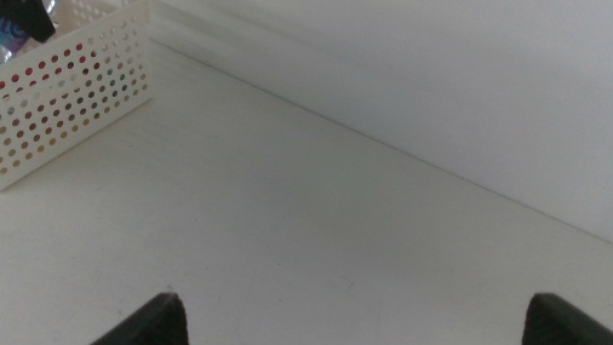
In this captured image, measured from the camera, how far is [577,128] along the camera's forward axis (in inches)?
21.63

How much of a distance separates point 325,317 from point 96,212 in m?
0.274

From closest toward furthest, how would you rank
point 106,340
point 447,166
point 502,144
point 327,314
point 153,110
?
point 106,340
point 327,314
point 502,144
point 447,166
point 153,110

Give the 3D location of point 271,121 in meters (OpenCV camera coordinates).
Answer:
(-0.046, -0.068, 0.733)

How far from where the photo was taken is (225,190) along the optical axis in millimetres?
633

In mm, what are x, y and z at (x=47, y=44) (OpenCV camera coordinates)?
(-261, -129, 567)

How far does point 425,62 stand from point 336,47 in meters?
0.115

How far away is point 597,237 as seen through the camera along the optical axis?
1.996ft

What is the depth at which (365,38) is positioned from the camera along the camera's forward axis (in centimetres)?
62.9

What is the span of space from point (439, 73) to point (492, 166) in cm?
12.7

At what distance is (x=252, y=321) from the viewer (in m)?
0.508

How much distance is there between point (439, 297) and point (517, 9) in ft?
0.936

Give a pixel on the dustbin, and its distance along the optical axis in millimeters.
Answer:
[53,86], 598 millimeters

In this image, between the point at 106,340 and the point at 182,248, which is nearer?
the point at 106,340

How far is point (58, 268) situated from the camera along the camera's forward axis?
0.540 metres

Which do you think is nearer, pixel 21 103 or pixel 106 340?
pixel 106 340

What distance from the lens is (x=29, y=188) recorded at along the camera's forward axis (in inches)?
24.28

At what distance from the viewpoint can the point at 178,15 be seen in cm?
78.3
